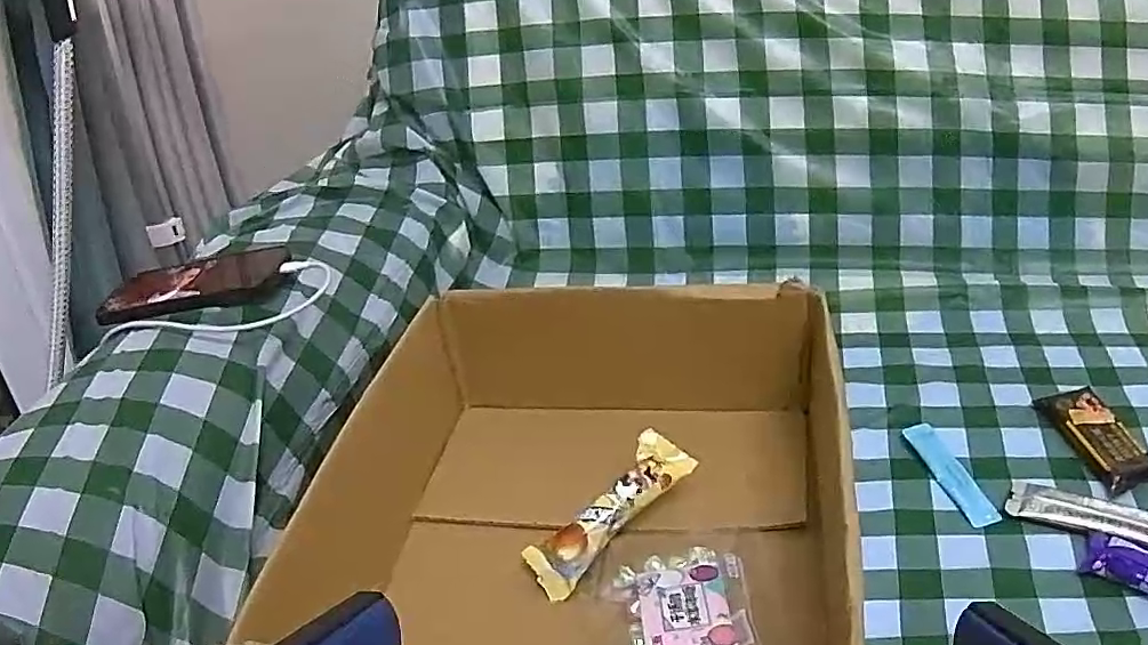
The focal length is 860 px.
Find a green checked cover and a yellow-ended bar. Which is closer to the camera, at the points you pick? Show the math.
Green checked cover: pixel (1083, 118), depth ≈ 73.2 cm
Yellow-ended bar: pixel (612, 512), depth ≈ 51.3 cm
Compare the depths: 51.3 < 73.2
Answer: yellow-ended bar
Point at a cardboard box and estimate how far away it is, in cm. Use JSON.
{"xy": [834, 461], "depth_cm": 45.5}
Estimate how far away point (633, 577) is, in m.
0.499
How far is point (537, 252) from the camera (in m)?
0.874
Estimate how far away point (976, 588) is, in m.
0.508
